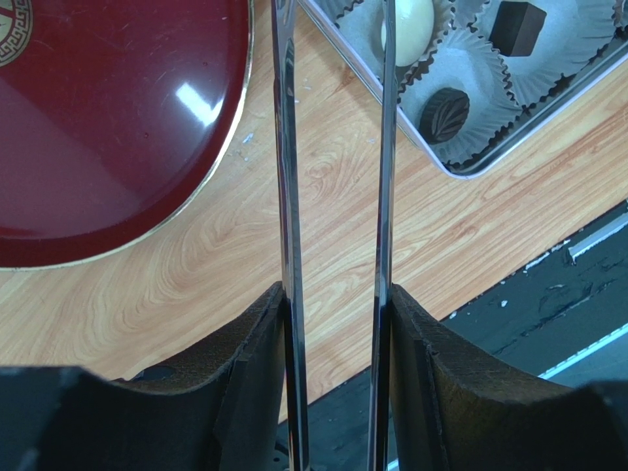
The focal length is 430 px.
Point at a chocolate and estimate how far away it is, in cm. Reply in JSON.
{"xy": [509, 33], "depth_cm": 23.0}
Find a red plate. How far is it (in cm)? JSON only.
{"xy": [79, 93], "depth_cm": 24.4}
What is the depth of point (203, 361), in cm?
8.0
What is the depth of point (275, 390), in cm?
10.8
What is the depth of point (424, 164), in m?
0.29
